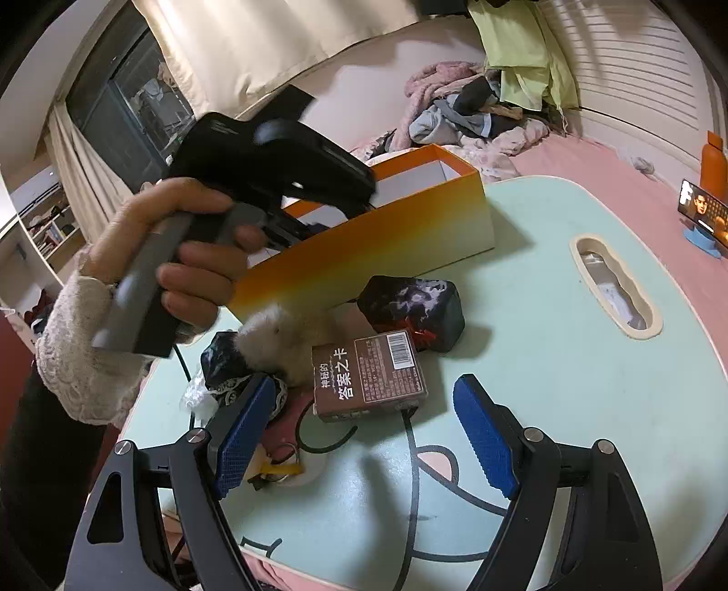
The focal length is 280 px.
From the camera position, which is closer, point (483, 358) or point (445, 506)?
point (445, 506)

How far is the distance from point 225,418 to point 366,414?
7.8 cm

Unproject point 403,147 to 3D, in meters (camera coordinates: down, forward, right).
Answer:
(-0.541, 0.847, 0.141)

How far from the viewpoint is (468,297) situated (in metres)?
0.18

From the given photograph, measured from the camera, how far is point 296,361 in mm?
172

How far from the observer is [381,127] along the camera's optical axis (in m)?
1.19

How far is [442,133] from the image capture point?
0.77m

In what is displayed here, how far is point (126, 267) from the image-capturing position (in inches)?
3.76

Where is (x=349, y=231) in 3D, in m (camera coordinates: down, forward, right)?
(-0.051, 0.191, -0.009)

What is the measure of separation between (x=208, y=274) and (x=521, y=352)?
0.551ft

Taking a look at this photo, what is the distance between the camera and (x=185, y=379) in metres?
0.27

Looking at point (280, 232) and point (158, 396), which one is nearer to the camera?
point (280, 232)

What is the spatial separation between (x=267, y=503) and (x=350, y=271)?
0.17 m

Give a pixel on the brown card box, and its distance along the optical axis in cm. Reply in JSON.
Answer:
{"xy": [369, 378], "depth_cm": 14.0}

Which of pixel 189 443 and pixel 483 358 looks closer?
pixel 189 443

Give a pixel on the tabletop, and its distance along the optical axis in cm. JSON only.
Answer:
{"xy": [569, 387], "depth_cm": 10.7}

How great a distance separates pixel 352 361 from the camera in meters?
0.15

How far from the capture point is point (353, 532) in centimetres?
10.3

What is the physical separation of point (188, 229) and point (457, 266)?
186 mm
